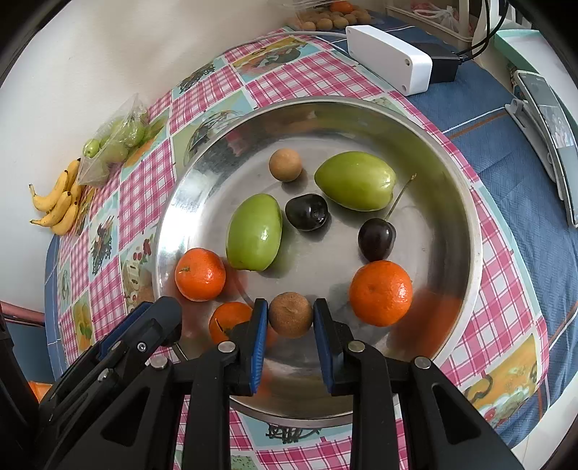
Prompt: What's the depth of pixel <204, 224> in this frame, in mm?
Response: 190

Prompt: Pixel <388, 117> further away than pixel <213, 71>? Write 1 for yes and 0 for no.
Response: 0

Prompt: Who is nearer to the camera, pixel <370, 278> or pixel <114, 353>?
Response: pixel <114, 353>

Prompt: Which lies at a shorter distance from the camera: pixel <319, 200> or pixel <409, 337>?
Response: pixel <409, 337>

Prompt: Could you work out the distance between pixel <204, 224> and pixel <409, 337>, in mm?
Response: 184

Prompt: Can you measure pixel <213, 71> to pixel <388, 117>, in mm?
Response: 337

